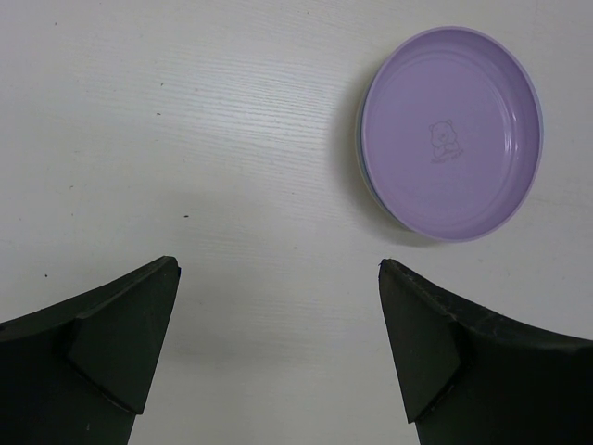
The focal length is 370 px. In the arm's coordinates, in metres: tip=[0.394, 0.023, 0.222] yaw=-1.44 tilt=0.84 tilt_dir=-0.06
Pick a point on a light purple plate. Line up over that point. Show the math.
Light purple plate: pixel (451, 127)
Where the gripper would land: (241, 229)
Gap right in the image ~ 0.207 m
Gap up in the image ~ 0.102 m
Image right, in the arm's axes = (cos(yaw), sin(yaw)) = (cos(-1.44), sin(-1.44)) = (0.130, -0.991)
Image up, in the arm's axes = (-sin(yaw), cos(yaw)) = (0.991, 0.130)
Move = gap right * image right + gap up * image up = 0.207 * (0.130, -0.991) + 0.102 * (0.991, 0.130) = (0.128, -0.192) m
New position = tip + move = (0.394, 0.023) + (0.128, -0.192) = (0.522, -0.169) m
Distance to move = sqrt(0.128**2 + (-0.192)**2) = 0.231 m
Lined up already (within 0.02 m)? 0.231 >= 0.02, so no
